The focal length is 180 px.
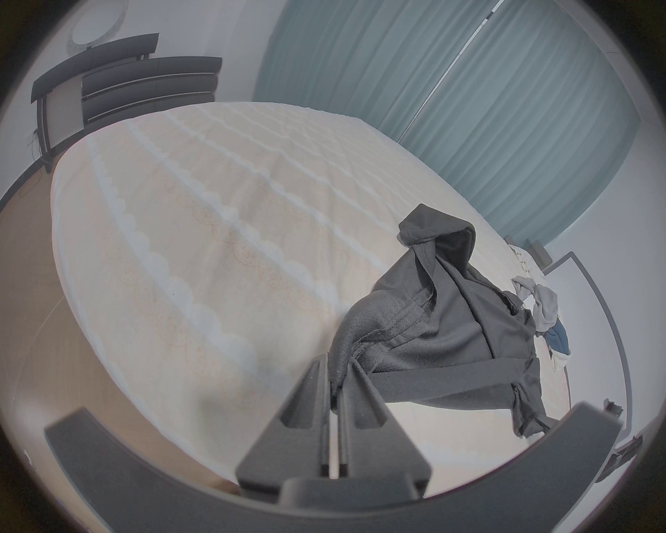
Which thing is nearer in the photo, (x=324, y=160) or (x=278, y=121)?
(x=324, y=160)

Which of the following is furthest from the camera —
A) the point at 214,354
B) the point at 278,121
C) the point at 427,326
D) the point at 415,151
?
the point at 415,151

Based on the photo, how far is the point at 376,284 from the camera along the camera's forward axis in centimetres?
17.8

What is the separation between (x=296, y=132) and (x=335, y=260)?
1.138 feet

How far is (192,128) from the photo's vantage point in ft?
0.655

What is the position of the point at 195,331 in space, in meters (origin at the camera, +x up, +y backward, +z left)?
(-0.041, -0.090, 0.084)

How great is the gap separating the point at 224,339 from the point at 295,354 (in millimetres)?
46

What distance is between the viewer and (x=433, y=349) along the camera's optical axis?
0.147 m

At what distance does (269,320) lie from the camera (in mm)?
116

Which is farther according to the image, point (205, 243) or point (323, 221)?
point (323, 221)

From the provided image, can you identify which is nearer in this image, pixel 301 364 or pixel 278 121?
pixel 301 364

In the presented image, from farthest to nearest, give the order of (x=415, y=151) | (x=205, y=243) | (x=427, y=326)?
(x=415, y=151) > (x=427, y=326) > (x=205, y=243)

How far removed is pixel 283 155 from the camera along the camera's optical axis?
0.250m

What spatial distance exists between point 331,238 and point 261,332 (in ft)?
0.385

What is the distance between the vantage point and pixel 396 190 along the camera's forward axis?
364 mm

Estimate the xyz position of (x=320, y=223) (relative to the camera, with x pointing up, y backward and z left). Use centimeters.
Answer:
(4.6, -19.4, 1.2)

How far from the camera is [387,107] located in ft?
3.573

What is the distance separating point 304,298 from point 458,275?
0.248 metres

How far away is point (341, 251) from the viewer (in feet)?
0.604

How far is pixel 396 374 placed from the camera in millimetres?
122

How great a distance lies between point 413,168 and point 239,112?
66.2 cm

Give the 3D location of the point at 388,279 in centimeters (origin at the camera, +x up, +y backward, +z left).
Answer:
(-1.4, -18.1, -5.9)

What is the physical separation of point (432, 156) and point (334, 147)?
1289mm
